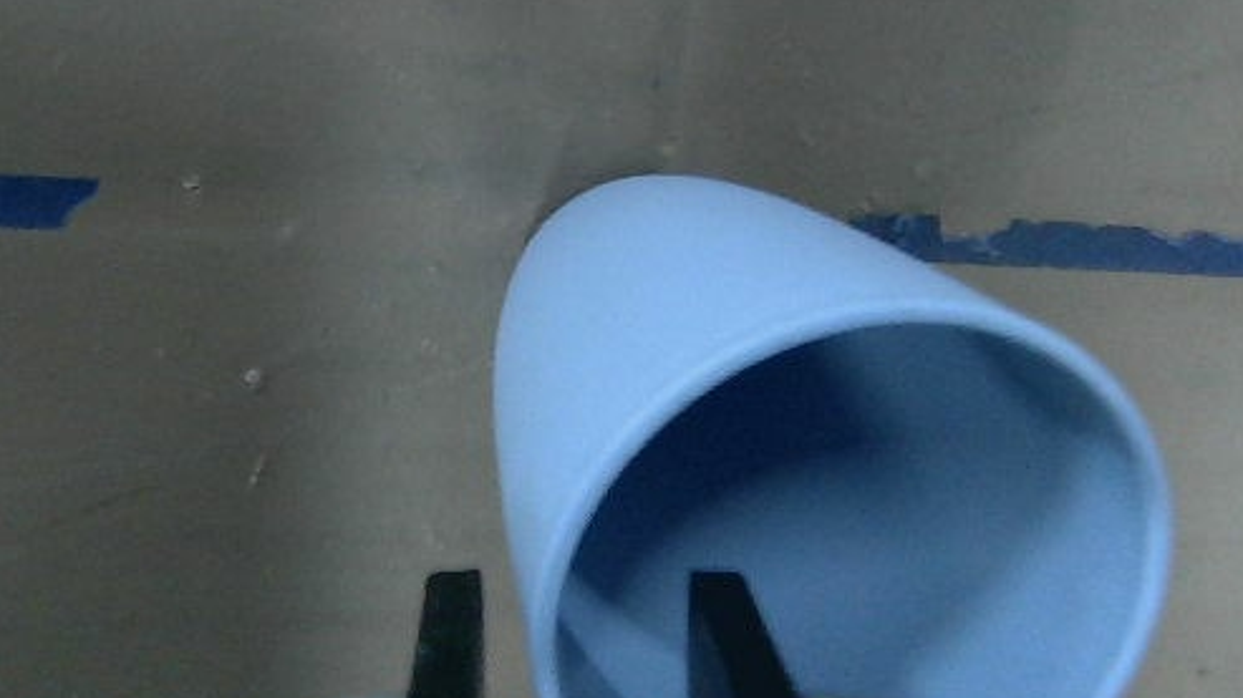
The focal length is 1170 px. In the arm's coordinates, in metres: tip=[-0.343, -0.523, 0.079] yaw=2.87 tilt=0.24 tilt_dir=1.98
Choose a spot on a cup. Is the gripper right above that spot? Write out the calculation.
Cup: at (959, 495)
Going straight down, the gripper lands at: (598, 629)
Error right in the picture ~ 0.059 m
Error up in the picture ~ 0.008 m
Picture right, in the arm's axes = (cos(yaw), sin(yaw)) = (cos(2.87), sin(2.87)) = (-0.963, 0.268)
Picture up, in the arm's axes = (-sin(yaw), cos(yaw)) = (-0.268, -0.963)
Move = error right * picture right + error up * picture up = 0.059 * (-0.963, 0.268) + 0.008 * (-0.268, -0.963) = (-0.059, 0.008) m
Target = tip + move = (-0.343, -0.523) + (-0.059, 0.008) = (-0.402, -0.515) m
Length of the move = sqrt((-0.059)**2 + 0.008**2) = 0.060 m
Lined up (within 0.02 m)? 0.060 >= 0.02, so no
